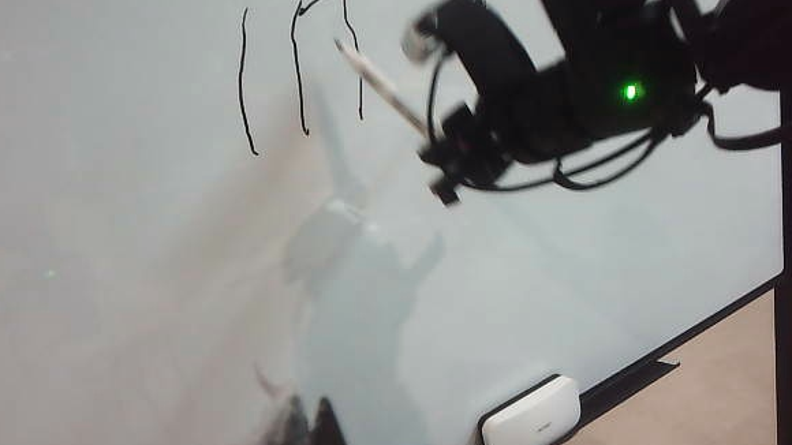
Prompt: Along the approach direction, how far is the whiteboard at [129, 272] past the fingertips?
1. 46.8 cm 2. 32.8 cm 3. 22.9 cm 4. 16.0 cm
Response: 2

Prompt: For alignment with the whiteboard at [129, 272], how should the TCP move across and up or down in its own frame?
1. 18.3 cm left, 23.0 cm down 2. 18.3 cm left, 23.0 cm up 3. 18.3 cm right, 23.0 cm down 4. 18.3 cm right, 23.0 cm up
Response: 1

